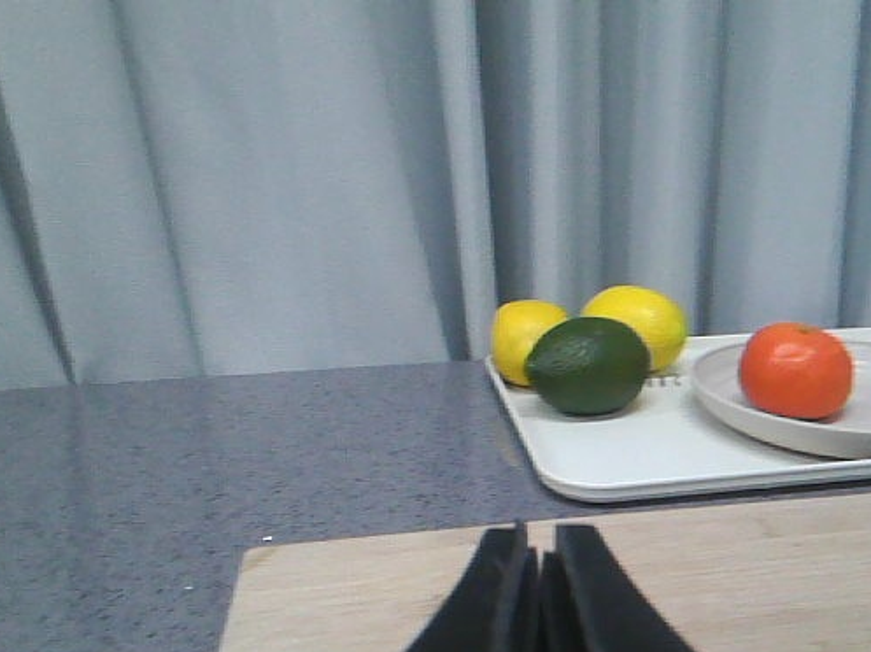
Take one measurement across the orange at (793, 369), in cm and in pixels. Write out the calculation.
True size ≈ 6.8 cm
Edges: (742, 359), (852, 381)
Apparent size = sqrt((852 - 742)^2 + (381 - 359)^2) = 112 px
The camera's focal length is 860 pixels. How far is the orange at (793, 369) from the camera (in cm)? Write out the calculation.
Distance from the camera = focal length * true size / apparent size = 860 * 6.8 / 112 = 52.2 cm
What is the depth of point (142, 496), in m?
0.47
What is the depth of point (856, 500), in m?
0.43
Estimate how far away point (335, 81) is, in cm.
62.2
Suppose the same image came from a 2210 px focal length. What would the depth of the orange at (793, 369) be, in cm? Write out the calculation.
Distance from the camera = focal length * true size / apparent size = 2210 * 6.8 / 112 = 134.2 cm
